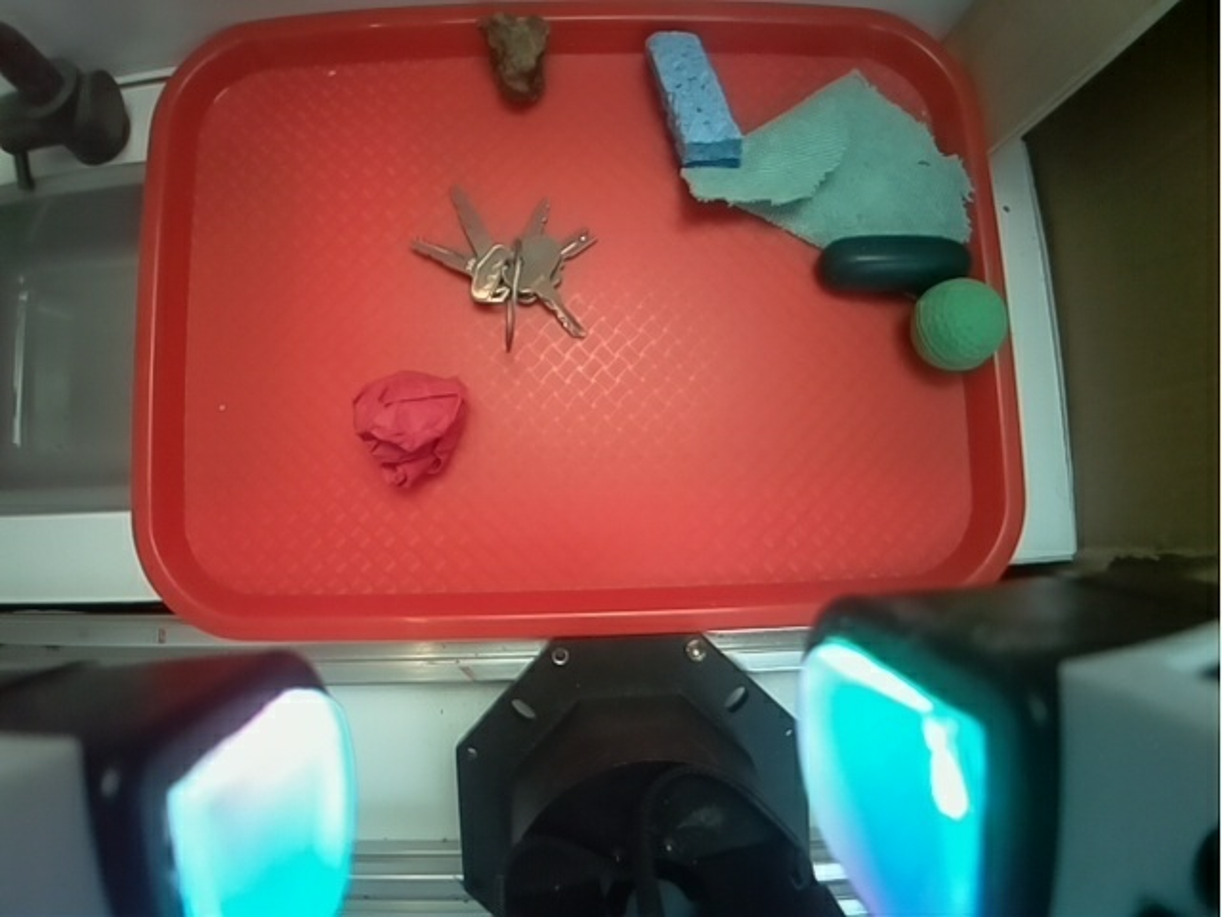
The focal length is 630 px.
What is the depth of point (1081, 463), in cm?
29.3
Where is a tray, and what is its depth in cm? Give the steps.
Pixel: (766, 499)
Endpoints: (138, 333), (905, 306)
Size in pixels = sqrt((905 - 138)^2 + (333 - 306)^2) = 767 px
True size ≈ 36.2 cm
Distance = focal length * true size / size in pixels = 630 * 36.2 / 767 = 29.7 cm
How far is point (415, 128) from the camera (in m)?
0.304
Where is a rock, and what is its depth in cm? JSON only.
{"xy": [514, 52], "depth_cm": 28.8}
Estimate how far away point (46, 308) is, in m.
0.302
